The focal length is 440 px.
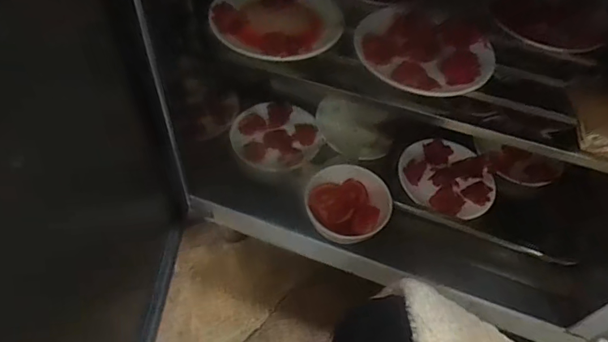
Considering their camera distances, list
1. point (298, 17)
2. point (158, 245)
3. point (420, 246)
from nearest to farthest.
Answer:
point (298, 17) < point (158, 245) < point (420, 246)

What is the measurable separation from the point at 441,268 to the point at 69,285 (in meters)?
0.566

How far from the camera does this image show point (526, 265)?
0.724 metres

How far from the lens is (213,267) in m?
0.935

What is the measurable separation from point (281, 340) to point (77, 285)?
1.548 ft

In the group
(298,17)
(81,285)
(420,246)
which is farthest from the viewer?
(420,246)

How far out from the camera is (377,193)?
0.720 metres

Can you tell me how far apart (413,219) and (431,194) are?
0.184ft

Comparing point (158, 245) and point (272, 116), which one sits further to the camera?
point (272, 116)

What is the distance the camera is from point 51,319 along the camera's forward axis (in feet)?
1.340

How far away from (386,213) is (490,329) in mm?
261

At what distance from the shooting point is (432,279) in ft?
2.489

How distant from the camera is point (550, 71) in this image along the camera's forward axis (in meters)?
0.561

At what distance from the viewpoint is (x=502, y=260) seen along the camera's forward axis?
732 millimetres

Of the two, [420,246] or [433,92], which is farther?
[420,246]

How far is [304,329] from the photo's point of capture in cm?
84.9

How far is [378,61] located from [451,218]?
34.4cm

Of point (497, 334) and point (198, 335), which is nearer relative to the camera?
point (497, 334)

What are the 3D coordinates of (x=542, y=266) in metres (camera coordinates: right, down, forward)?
(0.384, 0.154, 0.718)

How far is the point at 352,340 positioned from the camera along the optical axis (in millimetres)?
522

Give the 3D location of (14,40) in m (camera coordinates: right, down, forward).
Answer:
(-0.222, -0.100, 0.341)

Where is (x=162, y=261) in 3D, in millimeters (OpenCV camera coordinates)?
(-213, 136, 669)

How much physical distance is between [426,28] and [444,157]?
1.049ft
